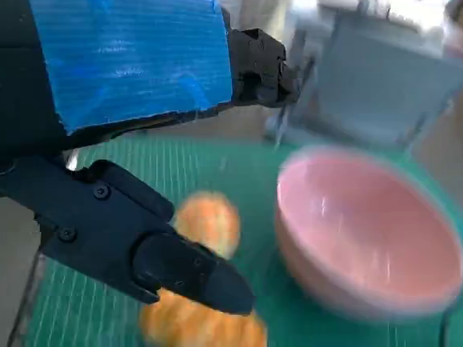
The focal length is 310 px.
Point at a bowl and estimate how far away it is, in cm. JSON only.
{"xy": [366, 243], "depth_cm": 39.0}
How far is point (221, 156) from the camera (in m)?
0.487
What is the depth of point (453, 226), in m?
0.476
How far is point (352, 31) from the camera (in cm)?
86.0
